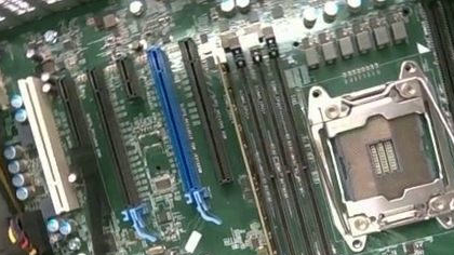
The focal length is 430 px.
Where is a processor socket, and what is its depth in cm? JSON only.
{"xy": [382, 143], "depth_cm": 25.5}
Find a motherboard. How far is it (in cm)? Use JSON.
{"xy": [297, 116], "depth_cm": 25.9}
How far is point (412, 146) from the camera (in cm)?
25.2
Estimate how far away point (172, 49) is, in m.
0.265
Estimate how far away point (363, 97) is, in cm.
25.2
